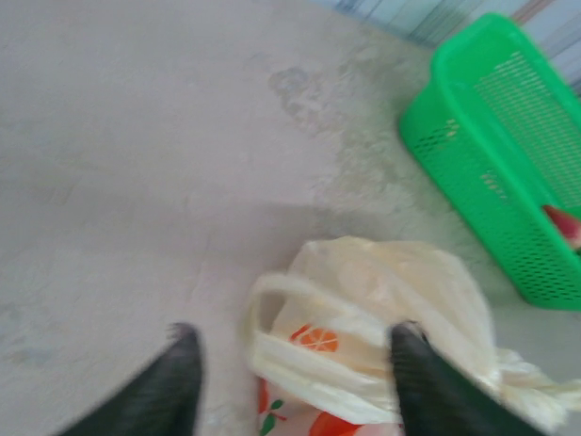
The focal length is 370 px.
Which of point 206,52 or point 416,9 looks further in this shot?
point 416,9

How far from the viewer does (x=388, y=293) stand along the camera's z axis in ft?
0.773

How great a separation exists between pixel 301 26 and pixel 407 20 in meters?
0.213

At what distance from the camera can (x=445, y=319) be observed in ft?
0.749

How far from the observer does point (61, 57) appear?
0.291m

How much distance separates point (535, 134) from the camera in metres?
0.535

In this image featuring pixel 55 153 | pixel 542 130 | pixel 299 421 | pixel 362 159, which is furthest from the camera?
pixel 542 130

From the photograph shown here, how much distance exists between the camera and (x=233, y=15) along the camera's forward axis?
1.289 feet

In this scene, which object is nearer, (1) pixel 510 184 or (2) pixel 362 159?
(1) pixel 510 184

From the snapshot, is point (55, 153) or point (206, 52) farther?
point (206, 52)

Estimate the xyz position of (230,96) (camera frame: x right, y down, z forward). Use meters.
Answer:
(-0.058, -0.118, 0.355)

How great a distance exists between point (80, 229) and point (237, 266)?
4.65 inches

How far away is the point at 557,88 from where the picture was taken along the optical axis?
0.494m

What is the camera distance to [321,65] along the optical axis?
1.413ft

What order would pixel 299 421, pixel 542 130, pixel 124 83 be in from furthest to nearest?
1. pixel 542 130
2. pixel 124 83
3. pixel 299 421

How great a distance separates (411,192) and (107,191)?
1.048ft

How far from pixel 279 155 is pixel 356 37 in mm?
239

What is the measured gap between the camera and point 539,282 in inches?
16.50

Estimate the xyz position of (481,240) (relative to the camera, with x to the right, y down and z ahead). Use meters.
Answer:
(0.234, 0.028, 0.447)

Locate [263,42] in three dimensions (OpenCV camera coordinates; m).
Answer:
(-0.030, -0.192, 0.400)

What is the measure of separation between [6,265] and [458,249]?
0.431 meters

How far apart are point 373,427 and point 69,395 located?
0.184 metres

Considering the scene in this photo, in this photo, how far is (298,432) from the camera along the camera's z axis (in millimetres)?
234
